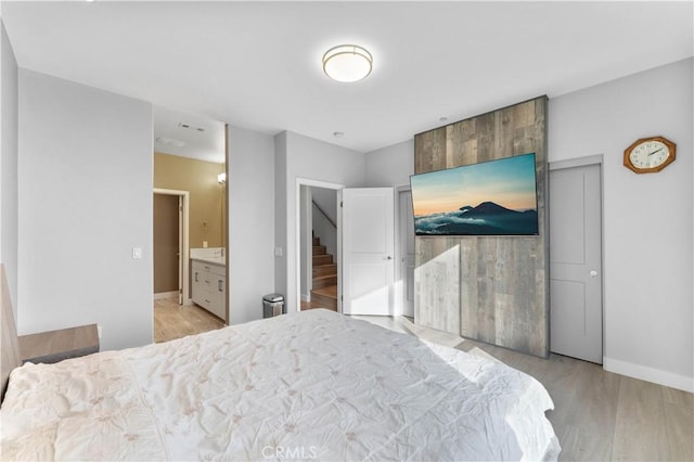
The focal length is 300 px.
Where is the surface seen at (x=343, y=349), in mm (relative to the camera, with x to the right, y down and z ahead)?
(-21, 670, 1698)

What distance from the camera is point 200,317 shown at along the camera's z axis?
4461 millimetres

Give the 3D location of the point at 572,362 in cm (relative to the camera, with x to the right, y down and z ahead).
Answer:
(216, 126, 289)

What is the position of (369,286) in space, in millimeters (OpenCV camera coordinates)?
(332, 835, 4496)

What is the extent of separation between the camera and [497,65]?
241cm

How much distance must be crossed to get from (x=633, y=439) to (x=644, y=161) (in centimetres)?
209

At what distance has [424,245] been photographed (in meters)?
4.01

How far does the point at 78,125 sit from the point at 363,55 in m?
2.55

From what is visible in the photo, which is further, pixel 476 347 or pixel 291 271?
pixel 291 271

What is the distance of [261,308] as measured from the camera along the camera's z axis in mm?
3932

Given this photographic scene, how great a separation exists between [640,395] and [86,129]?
16.6 ft

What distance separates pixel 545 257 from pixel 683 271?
92cm

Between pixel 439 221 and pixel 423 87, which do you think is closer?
pixel 423 87

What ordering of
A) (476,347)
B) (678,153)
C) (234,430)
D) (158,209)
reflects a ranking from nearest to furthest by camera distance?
(234,430), (678,153), (476,347), (158,209)

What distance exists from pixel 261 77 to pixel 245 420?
8.25 ft

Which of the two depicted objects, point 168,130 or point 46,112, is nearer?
point 46,112

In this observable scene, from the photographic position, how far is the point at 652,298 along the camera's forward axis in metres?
2.48

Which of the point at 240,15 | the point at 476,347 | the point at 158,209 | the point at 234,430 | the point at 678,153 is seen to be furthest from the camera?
the point at 158,209

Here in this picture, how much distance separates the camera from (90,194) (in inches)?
106

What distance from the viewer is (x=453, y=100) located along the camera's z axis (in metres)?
3.05

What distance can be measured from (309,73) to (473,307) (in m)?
3.01

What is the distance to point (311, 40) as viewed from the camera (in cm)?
208

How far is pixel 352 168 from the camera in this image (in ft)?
15.7
